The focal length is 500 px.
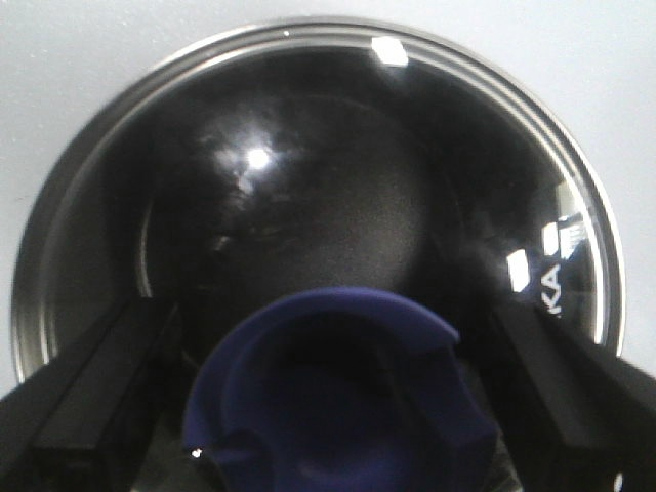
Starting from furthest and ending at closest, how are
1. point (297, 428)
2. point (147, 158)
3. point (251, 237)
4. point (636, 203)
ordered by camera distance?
point (636, 203) > point (251, 237) > point (147, 158) > point (297, 428)

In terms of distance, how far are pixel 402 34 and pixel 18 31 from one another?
15.7 centimetres

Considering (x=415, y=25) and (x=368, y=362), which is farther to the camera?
(x=415, y=25)

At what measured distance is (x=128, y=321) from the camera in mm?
95

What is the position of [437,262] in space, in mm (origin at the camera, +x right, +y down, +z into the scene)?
(45, 17, 210)

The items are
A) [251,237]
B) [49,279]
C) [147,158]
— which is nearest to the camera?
[49,279]

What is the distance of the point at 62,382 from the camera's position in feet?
0.257

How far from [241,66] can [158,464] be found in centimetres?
11.2

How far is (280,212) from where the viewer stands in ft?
0.684

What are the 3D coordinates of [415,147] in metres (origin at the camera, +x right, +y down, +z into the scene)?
(0.037, -0.033, 0.215)

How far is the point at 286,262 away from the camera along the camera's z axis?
211 millimetres

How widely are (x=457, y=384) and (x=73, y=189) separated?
112 mm

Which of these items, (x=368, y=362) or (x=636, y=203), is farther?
(x=636, y=203)

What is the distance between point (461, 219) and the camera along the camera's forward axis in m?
0.204

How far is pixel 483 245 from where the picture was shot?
0.195 metres

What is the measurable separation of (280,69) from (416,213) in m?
0.083

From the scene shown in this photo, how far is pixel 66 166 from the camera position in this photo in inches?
5.38

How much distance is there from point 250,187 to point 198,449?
128 mm

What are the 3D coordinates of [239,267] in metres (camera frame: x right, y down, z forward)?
(-0.037, 0.018, 0.210)

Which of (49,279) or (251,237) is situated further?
(251,237)

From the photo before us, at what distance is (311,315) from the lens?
0.096 metres

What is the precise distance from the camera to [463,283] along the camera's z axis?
0.658 feet

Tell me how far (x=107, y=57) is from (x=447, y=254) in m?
0.163
